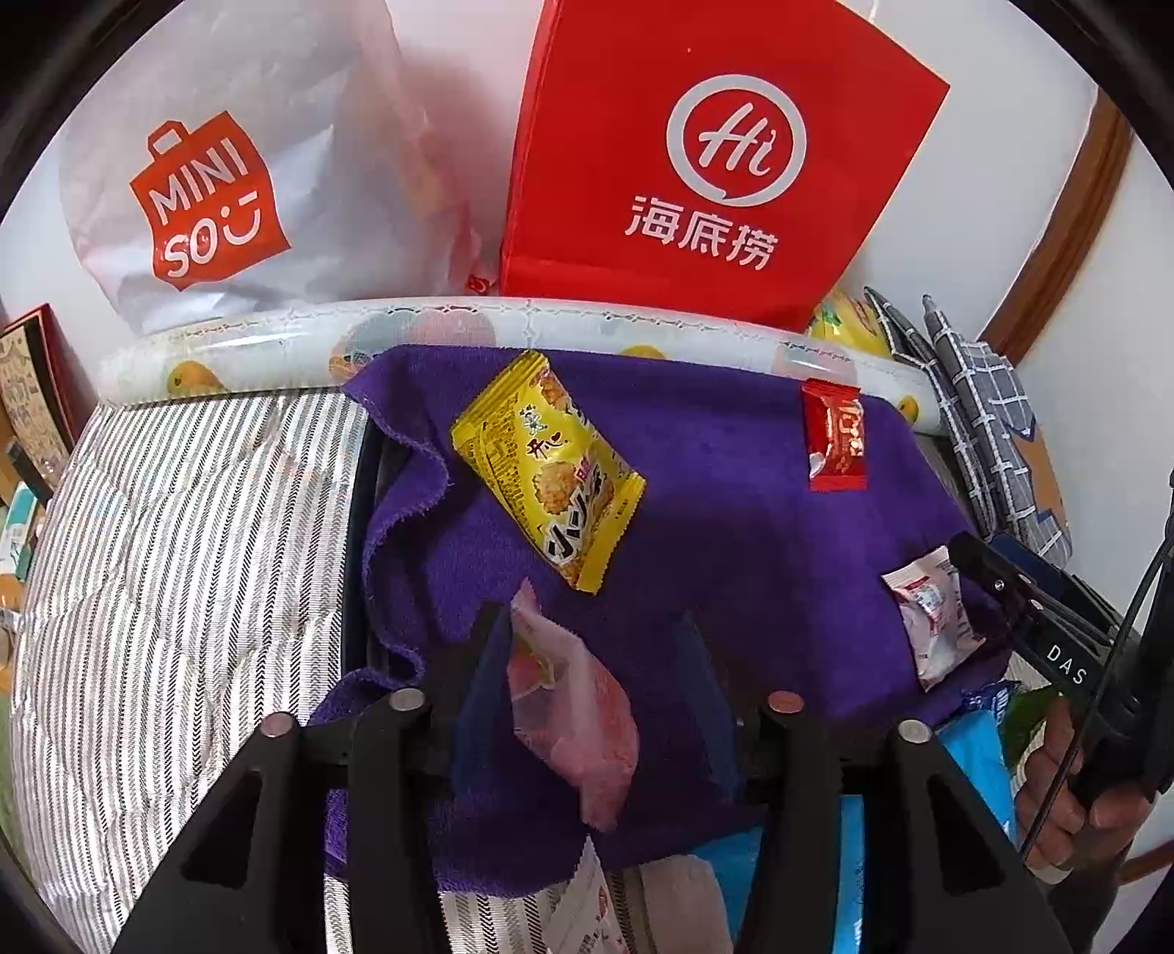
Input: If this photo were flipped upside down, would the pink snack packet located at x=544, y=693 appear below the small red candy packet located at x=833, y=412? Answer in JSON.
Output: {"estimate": "no"}
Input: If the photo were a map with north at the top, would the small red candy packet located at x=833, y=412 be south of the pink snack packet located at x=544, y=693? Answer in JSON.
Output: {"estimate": "no"}
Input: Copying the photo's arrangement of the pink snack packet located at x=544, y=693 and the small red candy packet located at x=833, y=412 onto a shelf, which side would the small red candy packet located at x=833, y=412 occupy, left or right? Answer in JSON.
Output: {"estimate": "right"}
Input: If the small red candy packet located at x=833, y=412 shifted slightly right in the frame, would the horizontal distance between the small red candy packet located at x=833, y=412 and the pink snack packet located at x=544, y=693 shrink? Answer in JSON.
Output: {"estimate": "no"}
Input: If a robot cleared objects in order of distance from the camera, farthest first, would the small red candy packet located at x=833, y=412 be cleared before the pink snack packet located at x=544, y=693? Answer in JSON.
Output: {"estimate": "yes"}
